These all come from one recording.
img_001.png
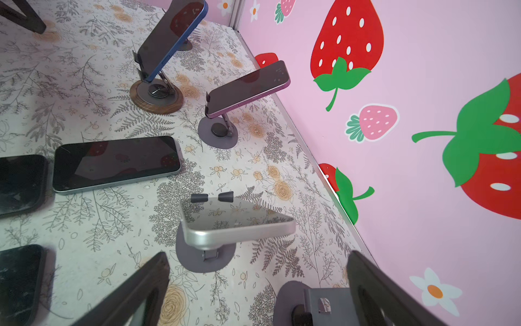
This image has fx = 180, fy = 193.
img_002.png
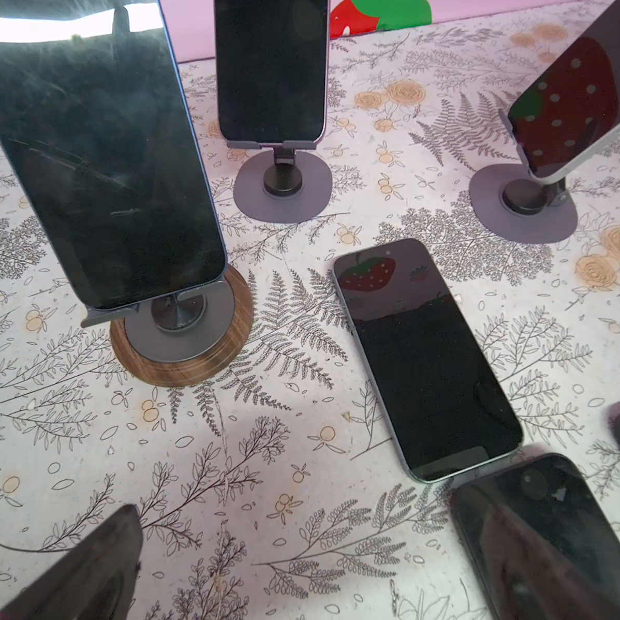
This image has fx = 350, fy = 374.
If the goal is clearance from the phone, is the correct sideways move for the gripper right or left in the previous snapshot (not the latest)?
right
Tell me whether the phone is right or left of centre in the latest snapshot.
right
